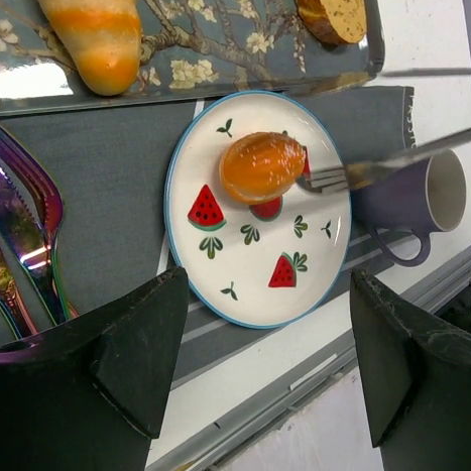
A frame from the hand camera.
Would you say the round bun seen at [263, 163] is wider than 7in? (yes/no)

No

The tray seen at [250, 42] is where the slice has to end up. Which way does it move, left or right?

left

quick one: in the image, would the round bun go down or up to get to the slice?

up

